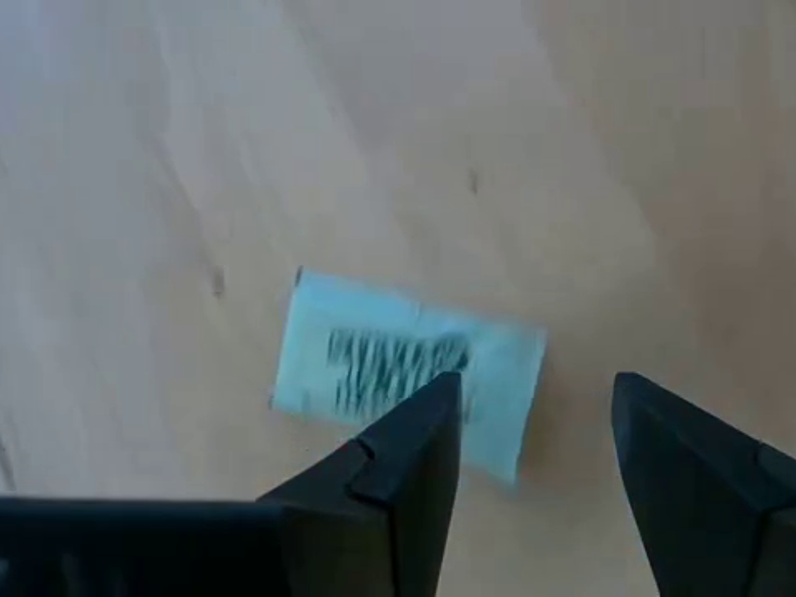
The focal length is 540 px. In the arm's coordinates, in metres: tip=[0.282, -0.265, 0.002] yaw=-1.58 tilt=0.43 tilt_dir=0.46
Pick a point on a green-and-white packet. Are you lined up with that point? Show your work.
Green-and-white packet: pixel (407, 365)
Spot straight below the gripper: (527, 390)
Gap right in the image ≈ -0.028 m
Gap up in the image ≈ 0.005 m
Image right, in the arm's axes = (cos(yaw), sin(yaw)) = (cos(-1.58), sin(-1.58)) = (-0.009, -1.000)
Image up, in the arm's axes = (-sin(yaw), cos(yaw)) = (1.000, -0.009)
Move = gap right · image right + gap up · image up = -0.028 · (-0.009, -1.000) + 0.005 · (1.000, -0.009) = (0.005, 0.028) m
New position = tip + move = (0.282, -0.265) + (0.005, 0.028) = (0.287, -0.237) m
Length of the move = √(0.005² + 0.028²) = 0.028 m
Lined up (within 0.02 m)? 0.028 ≥ 0.02, so no
